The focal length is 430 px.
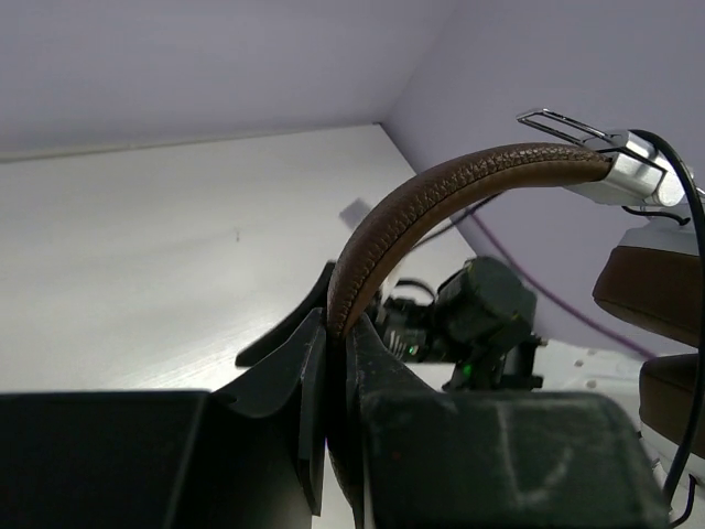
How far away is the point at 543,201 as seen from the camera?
767mm

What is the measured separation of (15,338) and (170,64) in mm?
387

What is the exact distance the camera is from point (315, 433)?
0.289 feet

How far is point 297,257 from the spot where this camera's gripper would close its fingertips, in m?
0.53

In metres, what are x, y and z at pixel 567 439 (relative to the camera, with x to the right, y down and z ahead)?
(0.016, 0.013, 0.032)

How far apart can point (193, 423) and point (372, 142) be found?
937mm

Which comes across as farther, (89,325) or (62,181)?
(62,181)

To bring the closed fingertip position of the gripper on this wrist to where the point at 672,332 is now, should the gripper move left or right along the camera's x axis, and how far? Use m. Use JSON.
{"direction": "right", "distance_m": 0.112}

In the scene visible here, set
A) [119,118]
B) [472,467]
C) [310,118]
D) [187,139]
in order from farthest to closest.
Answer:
[310,118], [187,139], [119,118], [472,467]

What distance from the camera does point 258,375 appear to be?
89 mm

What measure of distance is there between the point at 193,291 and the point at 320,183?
323mm

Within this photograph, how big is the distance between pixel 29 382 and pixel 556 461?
54.2 centimetres

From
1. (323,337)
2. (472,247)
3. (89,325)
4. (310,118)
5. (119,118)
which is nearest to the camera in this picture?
(323,337)

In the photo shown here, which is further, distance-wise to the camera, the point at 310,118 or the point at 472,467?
the point at 310,118

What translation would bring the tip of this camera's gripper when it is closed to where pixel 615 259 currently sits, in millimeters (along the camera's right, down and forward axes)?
(98, -20, 3)

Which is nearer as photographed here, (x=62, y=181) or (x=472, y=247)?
(x=62, y=181)

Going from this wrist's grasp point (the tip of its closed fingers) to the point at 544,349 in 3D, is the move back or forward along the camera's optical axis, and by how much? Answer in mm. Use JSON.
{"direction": "forward", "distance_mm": 238}

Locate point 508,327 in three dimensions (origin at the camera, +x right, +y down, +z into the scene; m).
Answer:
(0.120, 0.045, 0.339)

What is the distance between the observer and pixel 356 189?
82.1 cm

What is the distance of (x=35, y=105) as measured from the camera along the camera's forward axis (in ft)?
1.72

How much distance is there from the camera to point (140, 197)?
60.4 cm

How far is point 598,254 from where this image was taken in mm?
726

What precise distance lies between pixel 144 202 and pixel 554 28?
0.68m

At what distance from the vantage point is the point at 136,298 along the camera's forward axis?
0.53 meters

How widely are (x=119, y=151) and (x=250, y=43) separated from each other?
0.25 meters

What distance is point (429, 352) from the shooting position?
1.237ft

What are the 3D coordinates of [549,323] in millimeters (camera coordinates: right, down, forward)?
(372, 102, 826)
